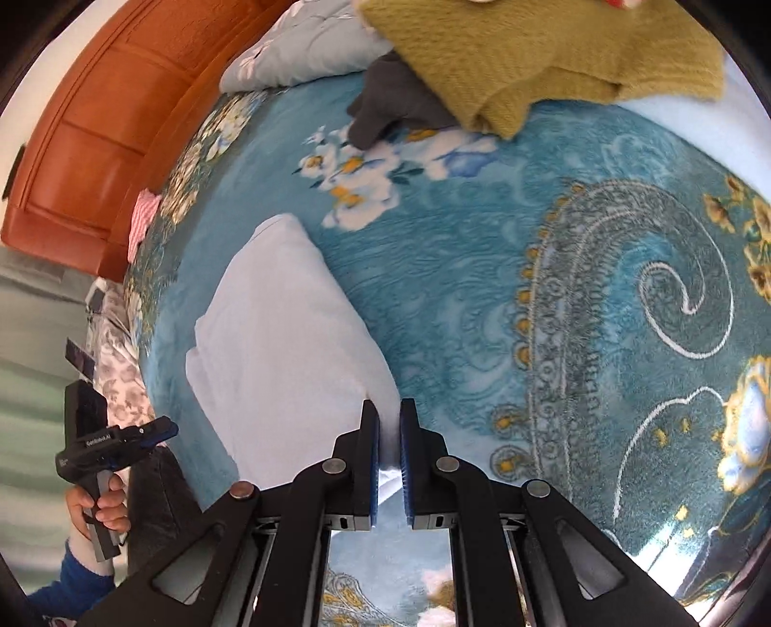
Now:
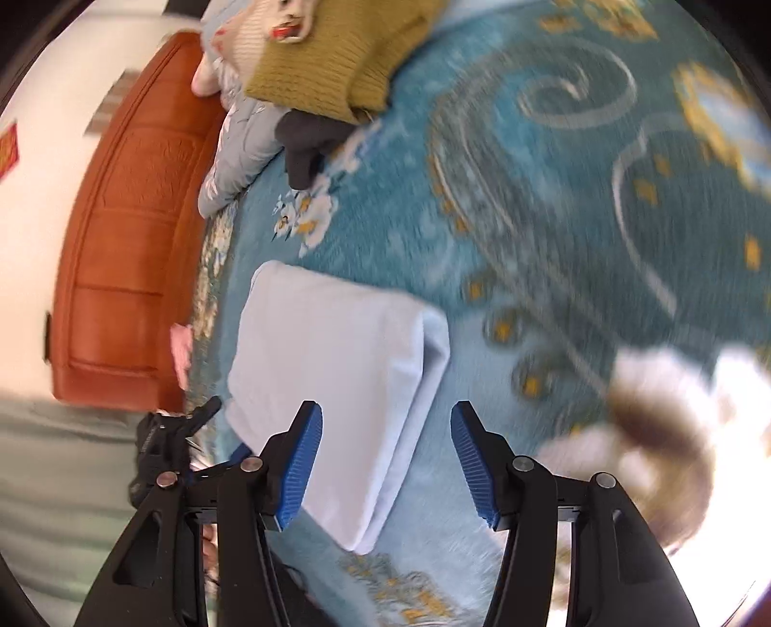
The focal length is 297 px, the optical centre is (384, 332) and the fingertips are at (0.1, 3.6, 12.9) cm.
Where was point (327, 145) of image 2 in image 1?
[416, 122]
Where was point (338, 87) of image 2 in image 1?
[483, 87]
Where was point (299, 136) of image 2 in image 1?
[393, 95]
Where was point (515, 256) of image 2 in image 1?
[550, 417]
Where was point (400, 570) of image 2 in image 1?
[333, 569]
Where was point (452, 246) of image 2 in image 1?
[506, 368]
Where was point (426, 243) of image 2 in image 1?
[483, 344]
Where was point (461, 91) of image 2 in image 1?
[599, 199]
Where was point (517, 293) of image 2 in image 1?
[533, 446]
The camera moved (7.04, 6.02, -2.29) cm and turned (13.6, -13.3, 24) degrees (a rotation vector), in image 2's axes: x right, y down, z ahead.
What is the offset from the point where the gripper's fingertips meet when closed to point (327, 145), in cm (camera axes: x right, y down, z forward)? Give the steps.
In image 1: (416, 122)
Lens distortion: large, but it has little effect on this depth
Corrected for the turn = (416, 122) rotated by (-13.6, 13.3, -24) degrees = (411, 201)
Parallax in x = 411 - 327 = 84 px
Pixels from centre = 411 - 384 = 27 px
Depth = (focal length * move right - pixels from centre * move ahead) / parallax = (297 * 7.04 - 27 * (-2.29)) / 84 = (2090.88 - (-61.83)) / 84 = 2152.71 / 84 = 25.6 cm
Right of the camera: about -5.8 cm
Down from the camera: about -19.1 cm
From the fingertips = (right, down, depth) - fingertips = (-5.8, -19.1, 25.6) - (0.1, 3.6, 12.9) = (-5.9, -22.7, 12.7) cm
Between the fingers? no
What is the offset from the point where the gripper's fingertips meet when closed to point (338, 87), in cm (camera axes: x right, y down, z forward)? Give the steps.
In image 1: (483, 87)
Lens distortion: too large to triangulate
Estimated depth: about 18.1 cm
Right of the camera: about -3.8 cm
Down from the camera: about -20.3 cm
From the fingertips = (right, down, depth) - fingertips = (-3.8, -20.3, 18.1) - (0.1, 3.6, 12.9) = (-3.9, -23.9, 5.2) cm
Between the fingers? no
